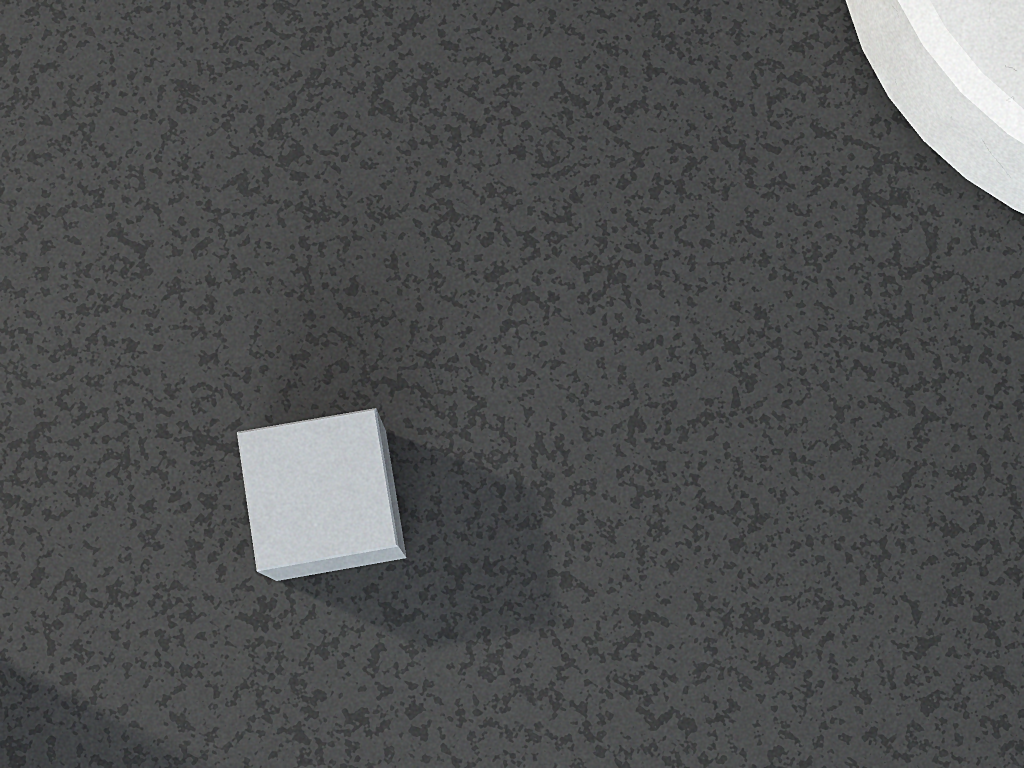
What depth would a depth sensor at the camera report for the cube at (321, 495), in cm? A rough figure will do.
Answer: 29
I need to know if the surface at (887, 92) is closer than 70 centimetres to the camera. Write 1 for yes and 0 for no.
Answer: 1
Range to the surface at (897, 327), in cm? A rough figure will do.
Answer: 32
